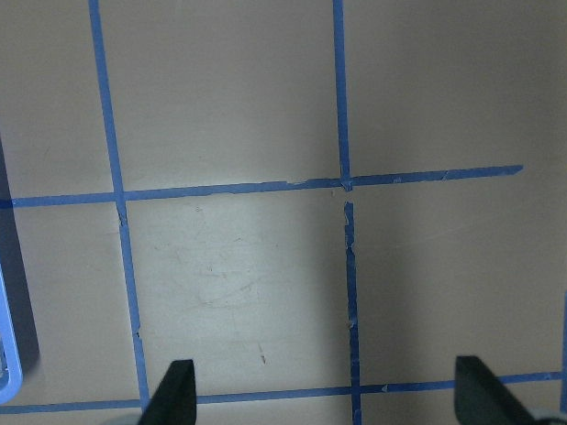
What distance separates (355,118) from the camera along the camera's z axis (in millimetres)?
437

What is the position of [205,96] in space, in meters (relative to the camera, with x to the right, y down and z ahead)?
(-0.079, -0.118, 0.435)

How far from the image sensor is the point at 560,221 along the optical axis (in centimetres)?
45.4

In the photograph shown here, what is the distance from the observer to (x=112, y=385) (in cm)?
48.7

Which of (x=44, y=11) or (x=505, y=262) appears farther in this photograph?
(x=505, y=262)

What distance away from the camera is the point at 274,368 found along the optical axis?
48.2 cm

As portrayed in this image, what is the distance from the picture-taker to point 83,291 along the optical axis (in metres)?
0.469

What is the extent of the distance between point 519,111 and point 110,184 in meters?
0.432

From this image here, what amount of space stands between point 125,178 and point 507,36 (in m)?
0.416

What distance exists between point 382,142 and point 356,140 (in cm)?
2.7

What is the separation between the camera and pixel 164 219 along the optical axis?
455 mm

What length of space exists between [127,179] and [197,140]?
8.6 centimetres

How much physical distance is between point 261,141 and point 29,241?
0.271 m

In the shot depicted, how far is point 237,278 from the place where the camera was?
0.466 m

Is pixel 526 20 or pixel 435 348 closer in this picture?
pixel 526 20

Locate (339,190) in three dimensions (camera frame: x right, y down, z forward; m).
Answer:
(0.059, -0.023, 0.450)

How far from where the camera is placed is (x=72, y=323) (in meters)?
0.475

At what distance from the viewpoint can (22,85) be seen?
434 millimetres

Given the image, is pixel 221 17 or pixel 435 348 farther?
pixel 435 348

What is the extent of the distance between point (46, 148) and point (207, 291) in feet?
0.738

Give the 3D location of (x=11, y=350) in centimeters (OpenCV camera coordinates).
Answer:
(-28.5, 14.5, 44.6)
